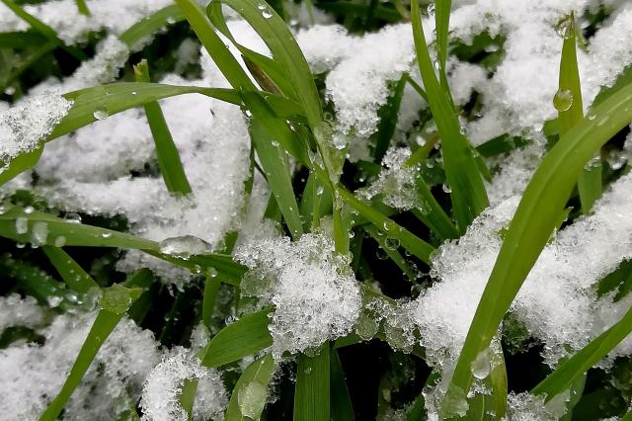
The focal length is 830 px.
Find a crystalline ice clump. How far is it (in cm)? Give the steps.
Position in the image: (302, 290)
Endpoints: (262, 240), (340, 336)
Apparent span = sqrt((340 - 262)^2 + (336 - 240)^2) = 124 px
True span: about 2.6 cm
Depth = focal length * true span / apparent span = 830 * 2.6 / 124 = 17.4 cm
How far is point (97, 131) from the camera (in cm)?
23.9
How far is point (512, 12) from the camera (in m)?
0.231
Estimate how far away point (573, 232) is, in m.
0.192
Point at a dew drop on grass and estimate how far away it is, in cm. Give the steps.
Position in the image: (184, 246)
Endpoints: (160, 246), (209, 246)
Apparent span = 209 - 160 = 49 px
True span: about 1.1 cm
Depth = focal length * true span / apparent span = 830 * 1.1 / 49 = 18.6 cm
